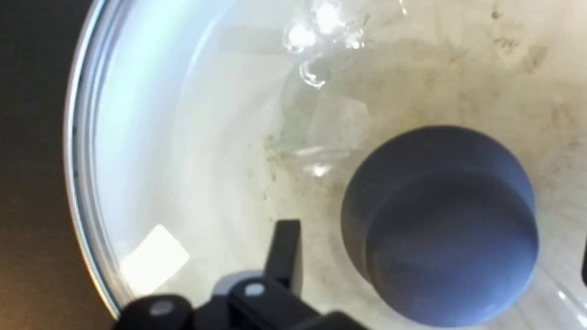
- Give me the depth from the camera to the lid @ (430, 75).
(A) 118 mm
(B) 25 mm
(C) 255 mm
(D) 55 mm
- C
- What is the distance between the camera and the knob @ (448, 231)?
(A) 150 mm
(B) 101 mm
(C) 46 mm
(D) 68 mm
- A
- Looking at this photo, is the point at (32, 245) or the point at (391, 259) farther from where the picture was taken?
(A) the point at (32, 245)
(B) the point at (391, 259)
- A
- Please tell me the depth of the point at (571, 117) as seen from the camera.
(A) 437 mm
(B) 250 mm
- B
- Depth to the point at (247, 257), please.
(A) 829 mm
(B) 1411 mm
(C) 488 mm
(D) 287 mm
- D
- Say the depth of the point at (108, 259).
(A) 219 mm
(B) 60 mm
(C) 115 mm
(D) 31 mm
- A
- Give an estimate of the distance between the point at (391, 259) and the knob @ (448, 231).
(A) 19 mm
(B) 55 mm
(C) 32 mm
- A
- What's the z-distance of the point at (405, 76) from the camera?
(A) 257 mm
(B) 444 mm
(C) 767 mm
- A
